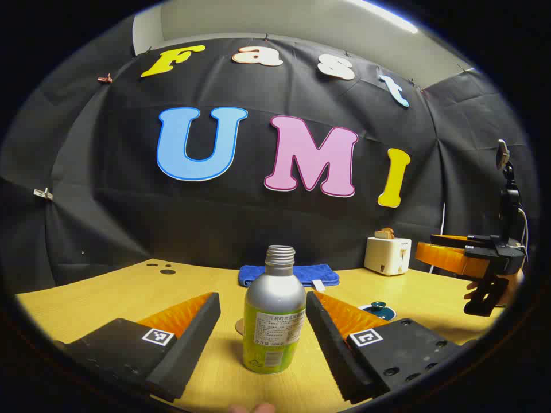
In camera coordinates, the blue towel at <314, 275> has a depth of 21.4 in.
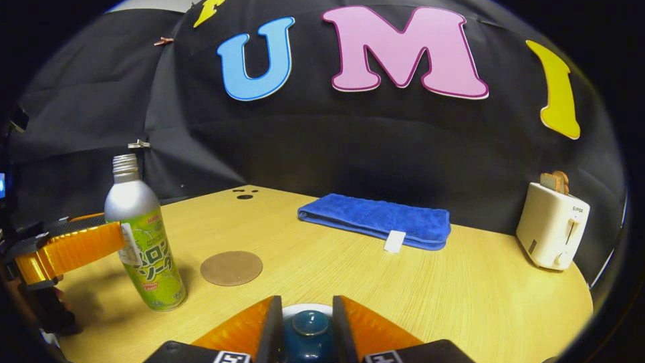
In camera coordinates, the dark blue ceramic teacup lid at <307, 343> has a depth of 3.8 in.
